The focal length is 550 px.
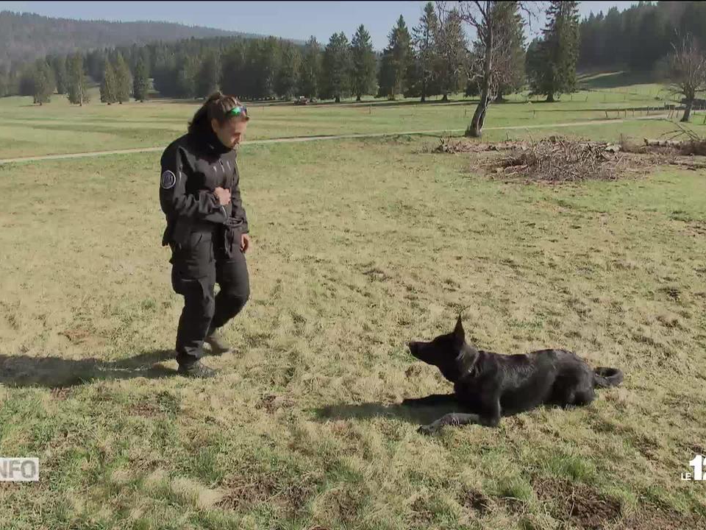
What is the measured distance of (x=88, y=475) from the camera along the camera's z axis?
3229 millimetres

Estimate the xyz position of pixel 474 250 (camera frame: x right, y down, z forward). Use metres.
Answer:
(1.86, -0.22, 8.52)

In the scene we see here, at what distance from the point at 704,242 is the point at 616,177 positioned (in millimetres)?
6392

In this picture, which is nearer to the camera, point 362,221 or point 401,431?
point 401,431

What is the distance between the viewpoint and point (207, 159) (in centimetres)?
404

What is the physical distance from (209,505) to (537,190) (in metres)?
12.0

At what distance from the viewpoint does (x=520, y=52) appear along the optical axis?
66475 mm

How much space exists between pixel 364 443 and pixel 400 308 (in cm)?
273

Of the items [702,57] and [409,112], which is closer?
[702,57]

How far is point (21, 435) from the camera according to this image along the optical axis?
3626mm

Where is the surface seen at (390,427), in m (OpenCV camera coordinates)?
(0.26, 1.11, 3.80)

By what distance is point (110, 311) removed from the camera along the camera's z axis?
6.05m

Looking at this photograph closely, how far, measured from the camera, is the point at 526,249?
8.53m

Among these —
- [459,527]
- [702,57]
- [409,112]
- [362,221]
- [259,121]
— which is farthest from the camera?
[409,112]

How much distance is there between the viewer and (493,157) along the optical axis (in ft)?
61.1

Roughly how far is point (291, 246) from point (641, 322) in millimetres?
5049

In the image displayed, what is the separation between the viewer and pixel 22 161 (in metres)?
18.3

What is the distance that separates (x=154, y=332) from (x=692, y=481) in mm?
4582

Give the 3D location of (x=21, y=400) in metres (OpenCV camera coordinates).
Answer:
(-2.47, 1.01, 4.07)

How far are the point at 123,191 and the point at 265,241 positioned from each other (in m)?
6.52

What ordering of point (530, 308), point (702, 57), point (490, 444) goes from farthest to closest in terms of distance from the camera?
1. point (702, 57)
2. point (530, 308)
3. point (490, 444)

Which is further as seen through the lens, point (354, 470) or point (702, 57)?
point (702, 57)

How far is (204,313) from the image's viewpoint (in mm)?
4248
